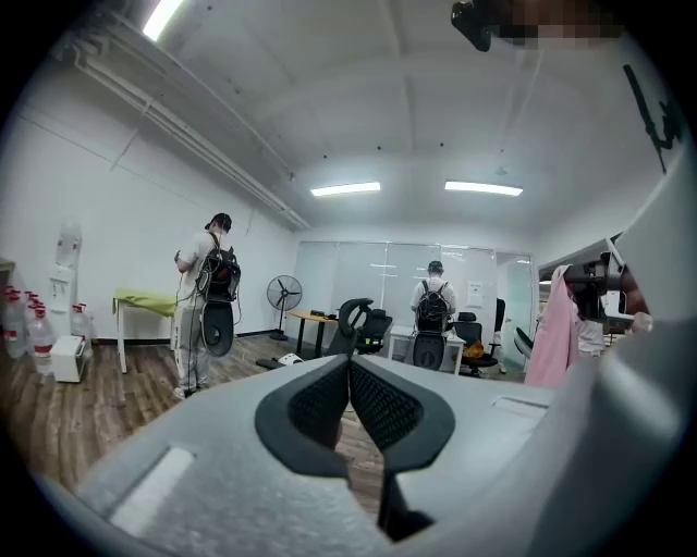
From where the picture was taken, the surface at (386, 148) is about 2.53 metres away.
Seen from the camera, the surface at (247, 331) lies at a depth of 3.16 metres.
The surface at (352, 158) has a depth from the camera of 2.89 metres.
Of the two, the surface at (429, 223) and the surface at (345, 147), the one nearest the camera is the surface at (345, 147).
In camera coordinates, the surface at (312, 159) has a depth of 3.03 metres.
From the surface at (365, 153) to the surface at (312, 159) it is 1.14 metres.
In camera coordinates, the surface at (365, 153) has a depth of 2.74 metres.
